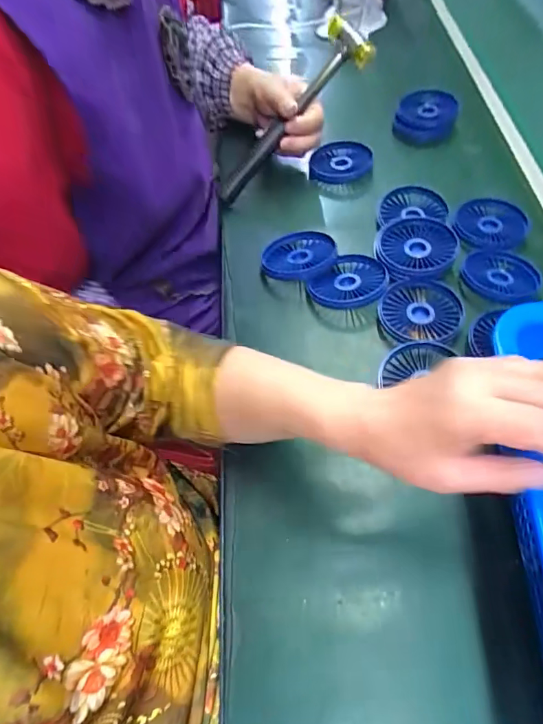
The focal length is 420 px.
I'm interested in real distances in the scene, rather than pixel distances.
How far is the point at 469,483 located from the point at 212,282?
519 millimetres

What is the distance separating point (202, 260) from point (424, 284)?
31.9 centimetres

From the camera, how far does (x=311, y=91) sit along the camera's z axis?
59.2 centimetres

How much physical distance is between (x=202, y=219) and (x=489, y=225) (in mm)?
369

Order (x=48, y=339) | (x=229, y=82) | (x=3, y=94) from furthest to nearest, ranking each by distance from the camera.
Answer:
(x=229, y=82) > (x=3, y=94) > (x=48, y=339)

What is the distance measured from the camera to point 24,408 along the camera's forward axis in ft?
0.676

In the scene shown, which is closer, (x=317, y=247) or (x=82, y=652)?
(x=82, y=652)

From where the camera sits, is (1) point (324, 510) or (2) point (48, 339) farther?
(1) point (324, 510)

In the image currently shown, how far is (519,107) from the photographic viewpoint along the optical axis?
4.014 feet

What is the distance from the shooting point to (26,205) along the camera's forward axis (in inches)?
18.28

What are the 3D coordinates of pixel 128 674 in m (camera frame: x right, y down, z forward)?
(-0.074, 0.165, 0.200)

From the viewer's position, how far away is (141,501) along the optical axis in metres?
0.238

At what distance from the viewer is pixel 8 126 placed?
1.324 ft

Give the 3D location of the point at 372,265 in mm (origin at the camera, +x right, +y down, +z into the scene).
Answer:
(118, -98, 488)

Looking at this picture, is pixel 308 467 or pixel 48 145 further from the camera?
pixel 48 145

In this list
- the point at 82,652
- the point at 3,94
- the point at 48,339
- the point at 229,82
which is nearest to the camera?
the point at 82,652

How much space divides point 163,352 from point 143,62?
0.299 meters

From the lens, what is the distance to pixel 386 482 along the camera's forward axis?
0.339 meters

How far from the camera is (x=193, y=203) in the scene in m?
0.602

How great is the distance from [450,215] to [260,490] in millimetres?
412

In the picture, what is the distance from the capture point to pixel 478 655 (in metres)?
0.253

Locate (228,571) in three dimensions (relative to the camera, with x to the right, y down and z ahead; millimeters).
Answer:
(-33, 174, 319)

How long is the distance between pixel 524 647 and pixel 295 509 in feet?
0.667
